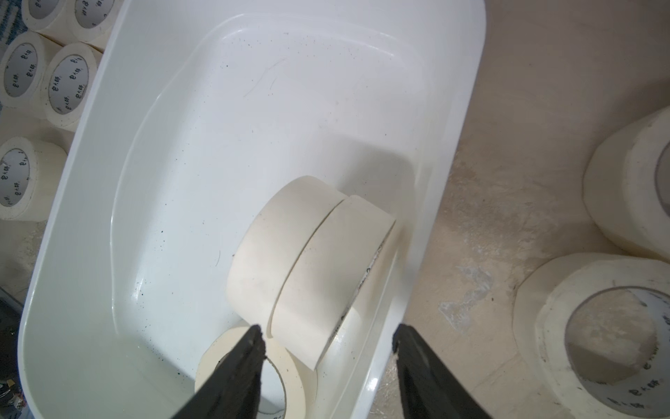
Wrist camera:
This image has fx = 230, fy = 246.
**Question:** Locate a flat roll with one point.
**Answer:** x=296, y=383

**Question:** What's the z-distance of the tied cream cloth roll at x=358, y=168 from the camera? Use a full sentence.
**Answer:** This photo doesn't show any tied cream cloth roll.

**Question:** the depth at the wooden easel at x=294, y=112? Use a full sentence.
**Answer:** There isn't a wooden easel in this view.

